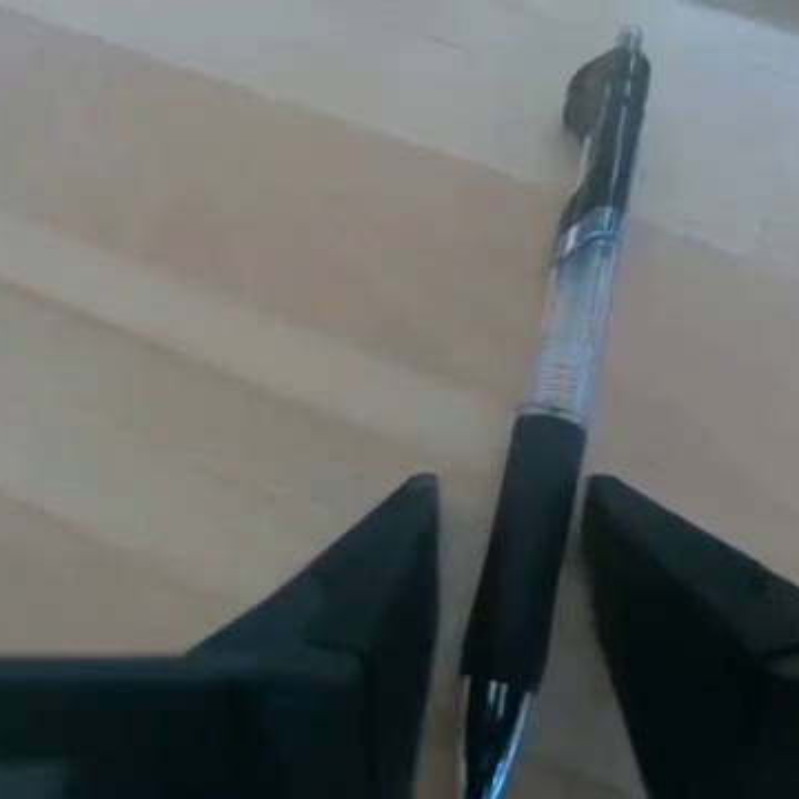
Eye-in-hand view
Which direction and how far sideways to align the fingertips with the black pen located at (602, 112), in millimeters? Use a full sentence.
The sideways correction needed to align the end effector with the black pen located at (602, 112) is 18 millimeters right.
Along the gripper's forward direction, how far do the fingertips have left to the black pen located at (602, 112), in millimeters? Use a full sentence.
Looking down the gripper's axis, the fingertips are behind the black pen located at (602, 112) by 51 millimeters.
